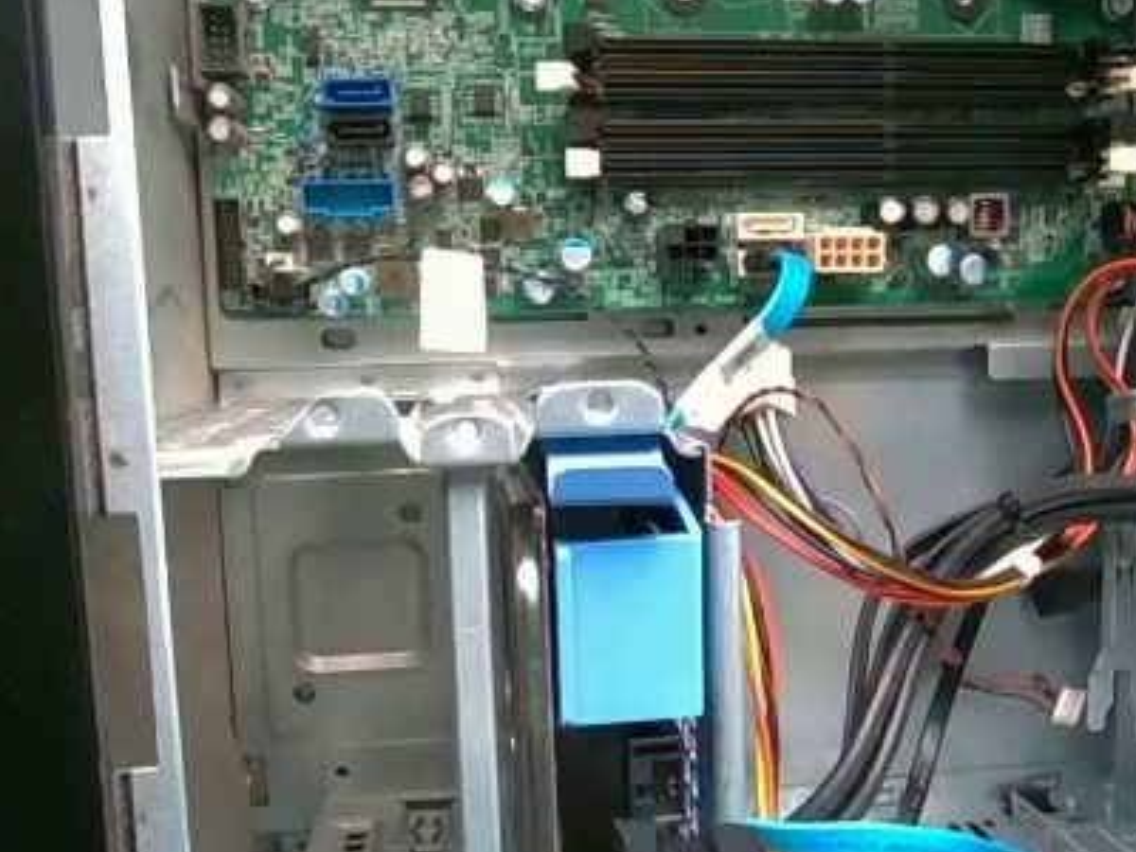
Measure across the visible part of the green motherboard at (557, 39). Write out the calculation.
True size ≈ 24.5 cm
Edges: (200, 39), (1126, 39)
Size in pixels = 1126 - 200 = 926 px
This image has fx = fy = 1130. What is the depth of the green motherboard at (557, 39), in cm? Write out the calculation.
Depth = focal length · true size / size in pixels = 1130 · 24.5 / 926 = 29.9 cm
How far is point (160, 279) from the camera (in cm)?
24.7
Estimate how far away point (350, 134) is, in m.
0.28
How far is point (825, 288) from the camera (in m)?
0.31
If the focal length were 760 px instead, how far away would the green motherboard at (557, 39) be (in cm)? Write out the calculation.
Depth = focal length · true size / size in pixels = 760 · 24.5 / 926 = 20.1 cm
